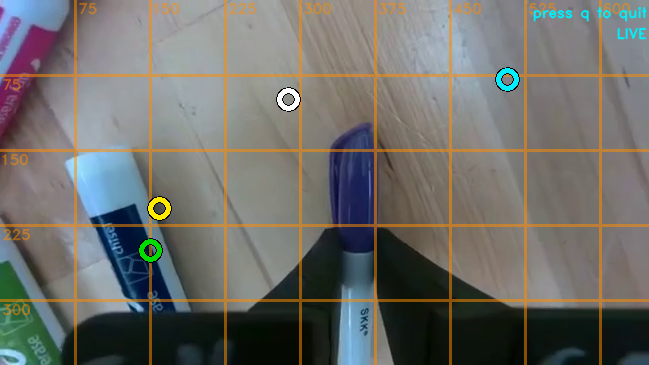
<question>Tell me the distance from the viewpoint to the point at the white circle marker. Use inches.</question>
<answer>3.9 in</answer>
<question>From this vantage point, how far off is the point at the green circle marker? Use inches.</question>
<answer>4.1 in</answer>
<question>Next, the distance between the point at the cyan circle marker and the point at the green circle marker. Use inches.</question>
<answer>4.7 in</answer>
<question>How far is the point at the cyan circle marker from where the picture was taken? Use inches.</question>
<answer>3.7 in</answer>
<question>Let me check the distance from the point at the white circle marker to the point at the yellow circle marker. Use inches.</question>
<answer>2.2 in</answer>
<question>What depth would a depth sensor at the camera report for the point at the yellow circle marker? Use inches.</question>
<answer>4.3 in</answer>
